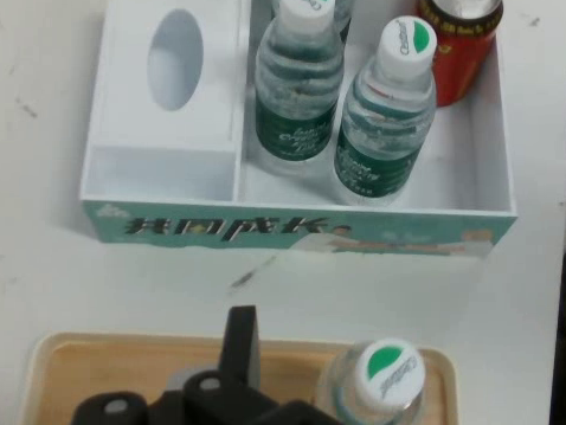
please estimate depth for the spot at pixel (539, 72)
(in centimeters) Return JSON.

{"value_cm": 63.5}

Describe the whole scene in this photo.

A white box with a teal printed front sits on a pale, scuffed surface, holding clear bottles with green labels and a red can. Below it is a light wood-coloured tray with another white-capped bottle over it. Black gripper parts reach in from the bottom edge.

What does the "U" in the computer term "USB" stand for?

Universal

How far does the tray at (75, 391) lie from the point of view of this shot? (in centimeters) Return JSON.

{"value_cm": 50.3}

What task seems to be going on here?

Probably moving drink bottles between containers

